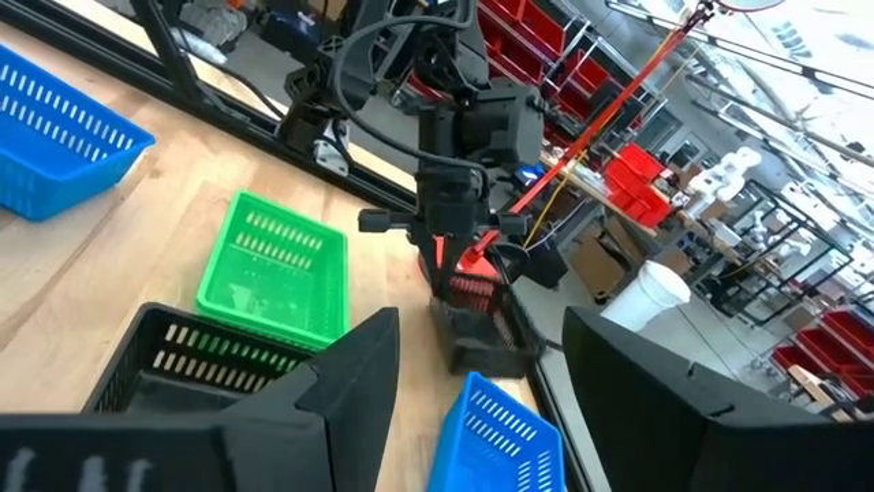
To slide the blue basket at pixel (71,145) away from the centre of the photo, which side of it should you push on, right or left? Right.
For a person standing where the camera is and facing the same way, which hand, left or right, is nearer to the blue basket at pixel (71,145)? Left.
